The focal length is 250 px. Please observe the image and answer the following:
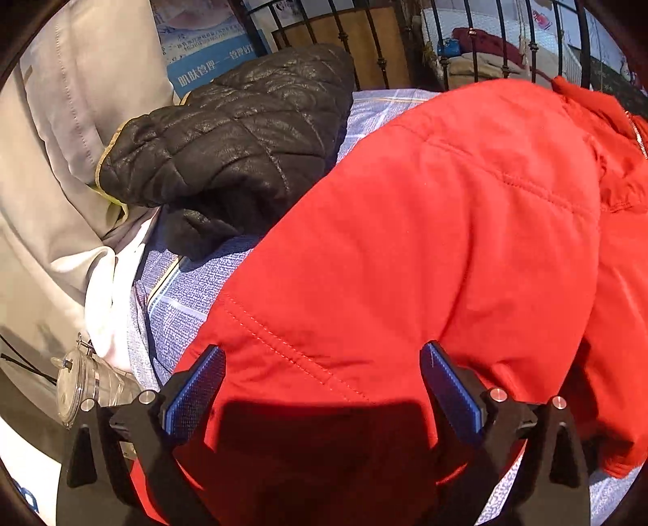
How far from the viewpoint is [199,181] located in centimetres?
17.4

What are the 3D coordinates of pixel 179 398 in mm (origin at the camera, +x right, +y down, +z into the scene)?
(-48, 41, 65)

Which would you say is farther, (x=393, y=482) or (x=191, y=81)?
(x=191, y=81)

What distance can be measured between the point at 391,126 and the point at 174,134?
204 mm

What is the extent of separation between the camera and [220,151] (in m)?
0.172

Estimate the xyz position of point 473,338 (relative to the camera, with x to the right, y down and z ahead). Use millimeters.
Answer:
(67, 29, 95)

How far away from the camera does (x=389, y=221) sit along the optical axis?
0.368ft

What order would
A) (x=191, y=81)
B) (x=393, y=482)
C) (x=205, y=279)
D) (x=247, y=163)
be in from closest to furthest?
(x=393, y=482) → (x=247, y=163) → (x=205, y=279) → (x=191, y=81)

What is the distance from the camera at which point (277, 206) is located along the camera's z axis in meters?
0.187

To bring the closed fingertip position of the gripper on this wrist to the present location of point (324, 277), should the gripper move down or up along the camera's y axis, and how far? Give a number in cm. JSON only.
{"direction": "up", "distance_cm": 3.3}

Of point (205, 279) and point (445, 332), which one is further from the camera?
point (205, 279)

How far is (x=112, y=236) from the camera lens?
1.019 feet

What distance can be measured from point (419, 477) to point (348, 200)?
13.1 centimetres

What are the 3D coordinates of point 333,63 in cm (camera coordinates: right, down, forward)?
(1.6, -33.6, 29.4)

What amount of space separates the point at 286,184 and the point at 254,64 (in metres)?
0.300

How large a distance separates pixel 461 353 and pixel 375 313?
0.045 m

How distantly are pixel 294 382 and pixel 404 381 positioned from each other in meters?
0.047

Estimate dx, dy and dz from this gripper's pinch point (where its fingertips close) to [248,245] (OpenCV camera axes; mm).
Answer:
(-71, -61, 95)

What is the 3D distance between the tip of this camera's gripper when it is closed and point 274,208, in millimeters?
110

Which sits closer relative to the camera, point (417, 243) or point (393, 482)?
point (393, 482)

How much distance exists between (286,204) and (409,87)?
82.5 centimetres

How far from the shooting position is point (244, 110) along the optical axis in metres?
0.197

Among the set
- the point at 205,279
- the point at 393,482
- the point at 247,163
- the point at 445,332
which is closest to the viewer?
the point at 393,482

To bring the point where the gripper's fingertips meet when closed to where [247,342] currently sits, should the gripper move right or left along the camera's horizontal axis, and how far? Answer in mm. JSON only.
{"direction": "left", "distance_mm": 33}

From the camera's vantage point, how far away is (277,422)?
0.092 m

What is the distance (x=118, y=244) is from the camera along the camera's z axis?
12.72 inches

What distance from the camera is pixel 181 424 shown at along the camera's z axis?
0.198 feet
